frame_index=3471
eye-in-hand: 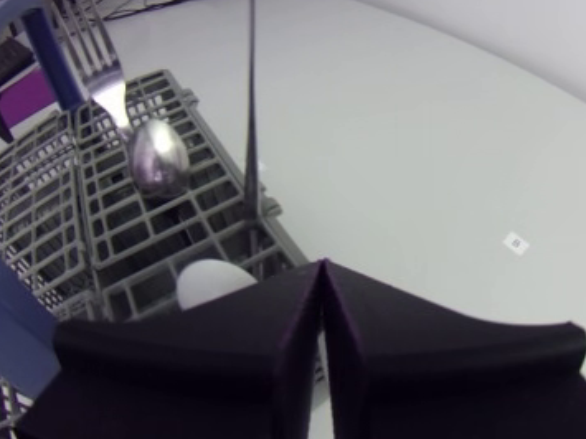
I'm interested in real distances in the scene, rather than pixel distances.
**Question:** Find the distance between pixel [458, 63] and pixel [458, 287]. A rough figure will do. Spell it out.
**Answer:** three hundred thirty-one millimetres

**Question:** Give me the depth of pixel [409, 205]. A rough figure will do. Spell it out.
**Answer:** two hundred ninety-one millimetres

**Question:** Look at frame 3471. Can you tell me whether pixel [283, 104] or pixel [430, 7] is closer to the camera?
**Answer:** pixel [283, 104]

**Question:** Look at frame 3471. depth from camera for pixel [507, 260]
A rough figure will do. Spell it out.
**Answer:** two hundred forty-three millimetres

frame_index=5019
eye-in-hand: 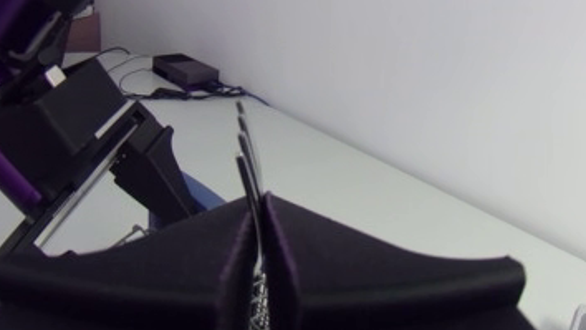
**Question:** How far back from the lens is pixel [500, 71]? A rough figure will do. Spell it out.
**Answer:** five hundred ninety-seven millimetres

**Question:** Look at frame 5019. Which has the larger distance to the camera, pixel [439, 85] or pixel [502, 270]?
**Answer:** pixel [439, 85]

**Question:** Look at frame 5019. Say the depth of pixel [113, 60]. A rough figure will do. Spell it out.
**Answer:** one thousand two hundred sixty-five millimetres

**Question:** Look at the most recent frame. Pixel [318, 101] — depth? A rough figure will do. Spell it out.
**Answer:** nine hundred twenty-nine millimetres

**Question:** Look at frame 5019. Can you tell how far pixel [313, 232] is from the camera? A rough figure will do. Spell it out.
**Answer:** seventy-one millimetres

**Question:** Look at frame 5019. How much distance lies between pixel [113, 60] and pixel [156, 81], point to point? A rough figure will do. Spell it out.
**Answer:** three hundred twenty-six millimetres

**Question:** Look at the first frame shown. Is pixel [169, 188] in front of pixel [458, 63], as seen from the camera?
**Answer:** yes

